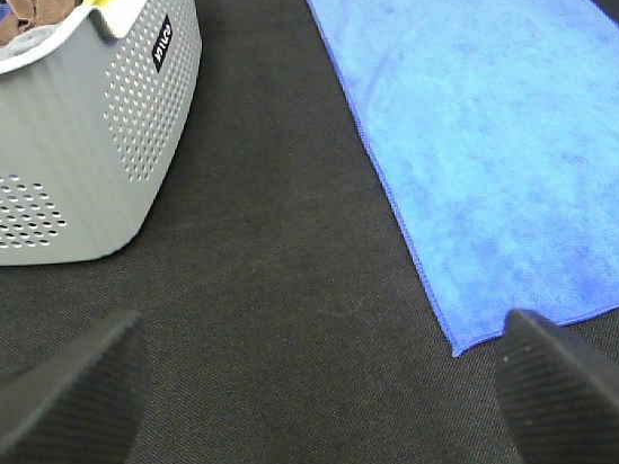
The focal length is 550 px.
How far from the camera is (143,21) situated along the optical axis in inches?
16.82

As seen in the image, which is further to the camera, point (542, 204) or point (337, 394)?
point (542, 204)

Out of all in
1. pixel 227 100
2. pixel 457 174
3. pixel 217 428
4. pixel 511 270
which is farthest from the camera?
pixel 227 100

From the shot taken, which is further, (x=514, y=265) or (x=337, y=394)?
(x=514, y=265)

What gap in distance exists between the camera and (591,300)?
0.406 meters

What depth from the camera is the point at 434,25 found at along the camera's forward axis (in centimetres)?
64.0

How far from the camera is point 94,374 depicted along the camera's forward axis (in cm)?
9.7

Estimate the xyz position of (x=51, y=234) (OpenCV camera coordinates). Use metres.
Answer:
(-0.189, 0.002, 0.417)

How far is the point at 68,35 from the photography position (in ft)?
1.073

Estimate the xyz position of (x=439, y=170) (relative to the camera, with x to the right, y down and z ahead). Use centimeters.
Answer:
(11.6, -5.5, 49.4)

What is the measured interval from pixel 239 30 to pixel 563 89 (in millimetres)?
363

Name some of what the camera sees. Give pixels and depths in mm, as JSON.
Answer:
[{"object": "basket", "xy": [78, 150], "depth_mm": 370}, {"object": "towel", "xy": [516, 140], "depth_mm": 513}]

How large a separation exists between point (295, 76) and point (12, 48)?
0.265 m

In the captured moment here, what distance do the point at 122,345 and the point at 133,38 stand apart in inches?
14.16

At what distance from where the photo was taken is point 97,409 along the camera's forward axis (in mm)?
98

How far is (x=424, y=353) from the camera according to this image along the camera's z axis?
0.386 m

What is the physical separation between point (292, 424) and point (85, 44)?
27.2 cm

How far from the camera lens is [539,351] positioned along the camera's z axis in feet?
0.335
